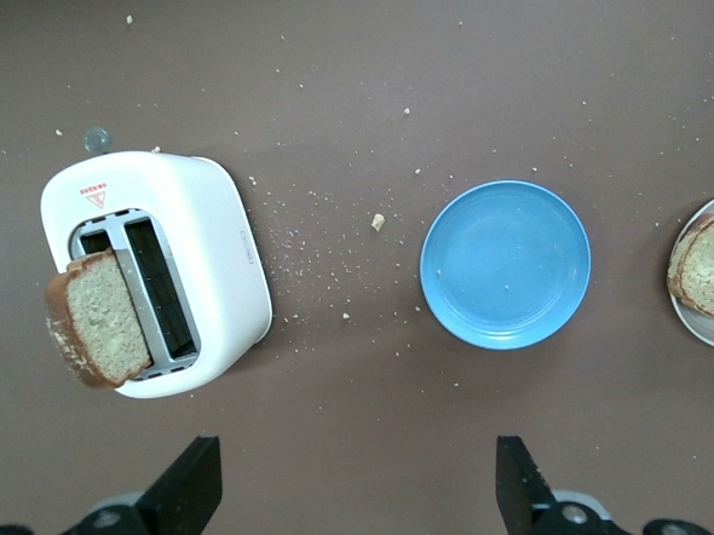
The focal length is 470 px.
Question: how far left right up down to get on the toaster near (170, 212)
(Unit: millimeters) Roughly is fine.
Answer: 180 millimeters left, 90 millimeters up

Question: how far the blue plate near (505, 254) from gripper fingers
(Unit: millimeters) Roughly is fine.
Answer: about 427 millimeters

Question: Tell me the along-axis distance from the gripper's tips to the toaster near (170, 212). (Unit: millimeters) Roughly is fine.
Answer: about 246 millimeters

